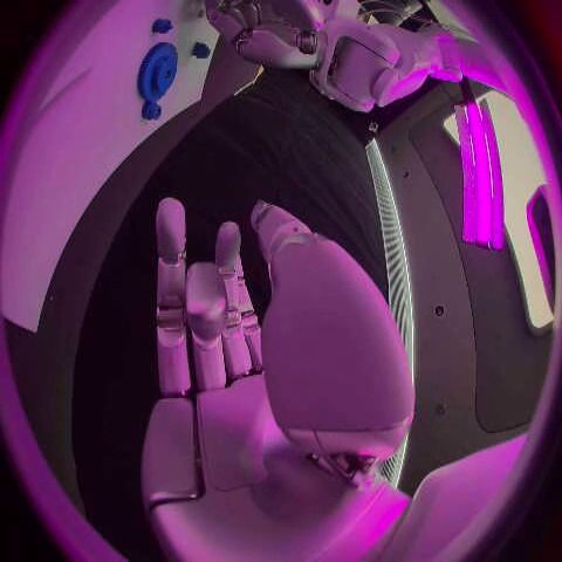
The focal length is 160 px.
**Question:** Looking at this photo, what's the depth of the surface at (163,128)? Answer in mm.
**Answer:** Approximately 173 millimeters.

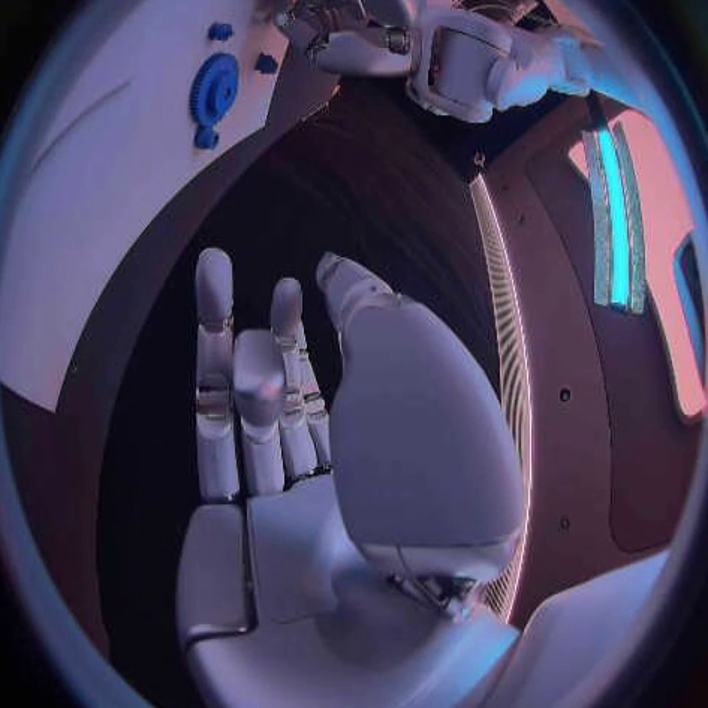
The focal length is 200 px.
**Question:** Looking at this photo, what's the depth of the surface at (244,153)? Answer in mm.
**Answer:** Approximately 240 millimeters.

